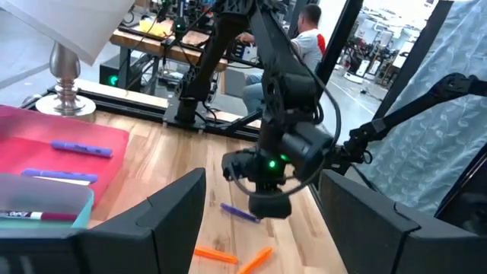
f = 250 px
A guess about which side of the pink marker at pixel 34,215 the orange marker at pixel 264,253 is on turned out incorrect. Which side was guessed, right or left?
Left
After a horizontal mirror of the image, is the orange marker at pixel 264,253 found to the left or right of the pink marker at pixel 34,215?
Left
